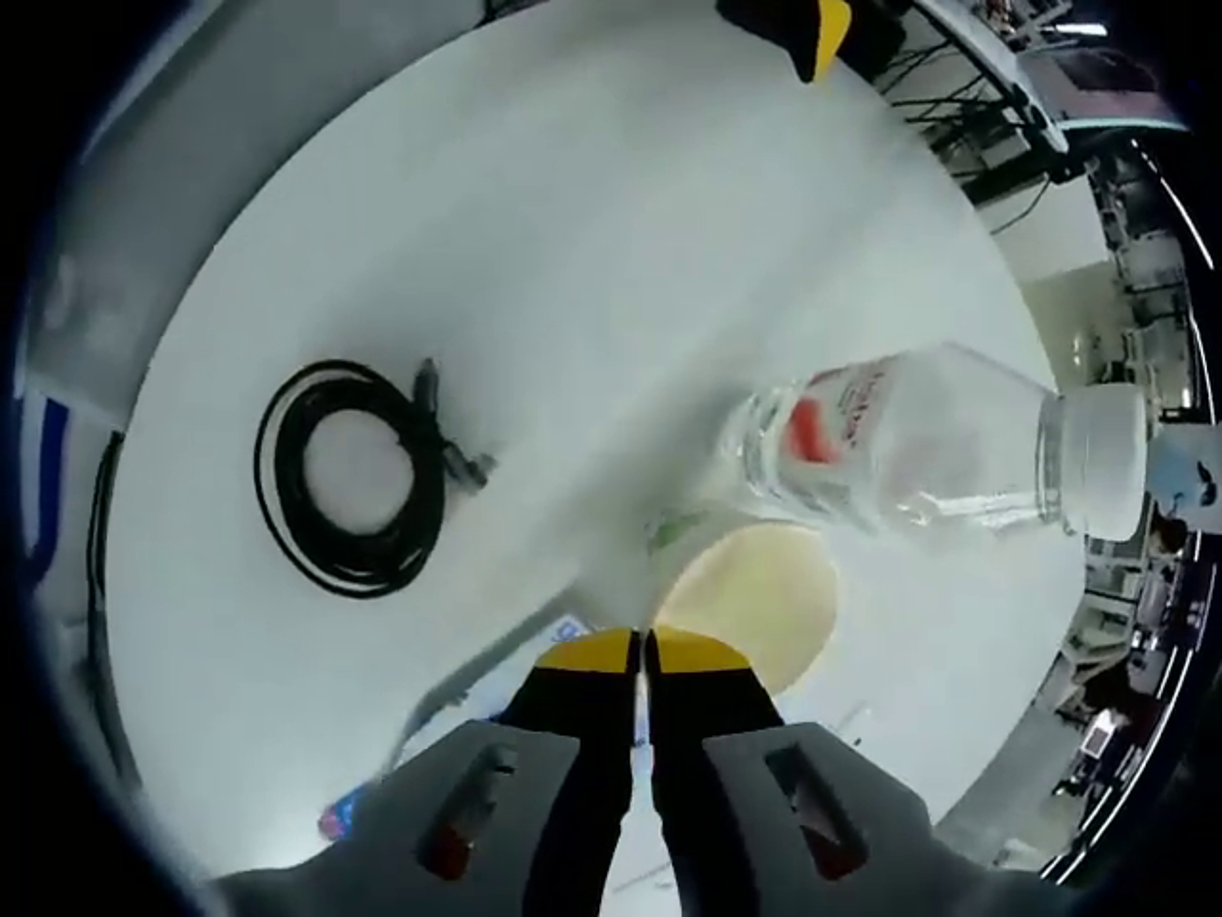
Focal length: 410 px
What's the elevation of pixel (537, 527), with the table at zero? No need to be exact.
0 inches
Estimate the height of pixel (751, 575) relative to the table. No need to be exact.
3 inches
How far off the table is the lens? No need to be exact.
7 inches
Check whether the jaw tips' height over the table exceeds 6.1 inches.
no
